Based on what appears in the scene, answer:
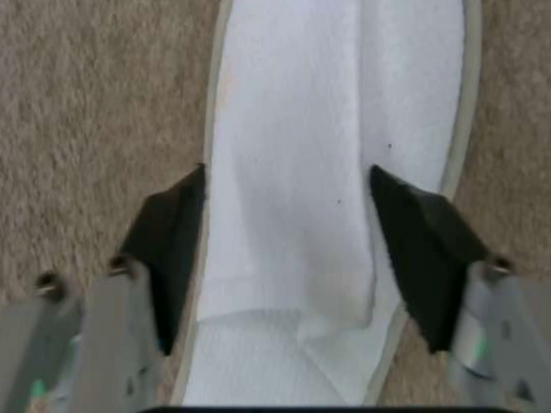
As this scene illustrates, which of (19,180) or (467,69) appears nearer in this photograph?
(467,69)

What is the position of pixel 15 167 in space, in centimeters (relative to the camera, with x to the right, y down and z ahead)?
(-16.1, -1.8, 19.2)

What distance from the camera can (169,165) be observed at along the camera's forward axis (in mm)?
164

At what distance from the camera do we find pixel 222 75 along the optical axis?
0.15 meters

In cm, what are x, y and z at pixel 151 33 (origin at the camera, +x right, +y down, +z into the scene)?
(-6.4, -6.7, 16.2)

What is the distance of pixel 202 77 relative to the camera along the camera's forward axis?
0.16m

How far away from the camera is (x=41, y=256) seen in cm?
19.1

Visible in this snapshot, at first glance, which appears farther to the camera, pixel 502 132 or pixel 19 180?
pixel 19 180

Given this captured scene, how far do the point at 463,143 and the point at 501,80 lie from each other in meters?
0.02

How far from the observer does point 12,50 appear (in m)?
0.19

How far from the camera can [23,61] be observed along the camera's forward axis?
185mm

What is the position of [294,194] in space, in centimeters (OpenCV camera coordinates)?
(0.7, -0.4, 12.6)

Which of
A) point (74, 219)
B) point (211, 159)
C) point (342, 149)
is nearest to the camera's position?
point (342, 149)

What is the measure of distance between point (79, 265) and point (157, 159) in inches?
2.81

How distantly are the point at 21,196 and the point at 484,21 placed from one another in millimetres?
251

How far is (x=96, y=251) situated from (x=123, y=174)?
0.04m

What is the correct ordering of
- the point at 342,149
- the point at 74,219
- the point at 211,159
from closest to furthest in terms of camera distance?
the point at 342,149, the point at 211,159, the point at 74,219

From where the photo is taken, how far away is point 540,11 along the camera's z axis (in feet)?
0.40

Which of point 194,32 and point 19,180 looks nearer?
point 194,32

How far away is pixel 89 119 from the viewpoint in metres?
0.17

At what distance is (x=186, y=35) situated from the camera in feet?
0.51

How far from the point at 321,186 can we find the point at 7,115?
200mm

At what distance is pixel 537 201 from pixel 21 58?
0.27 metres
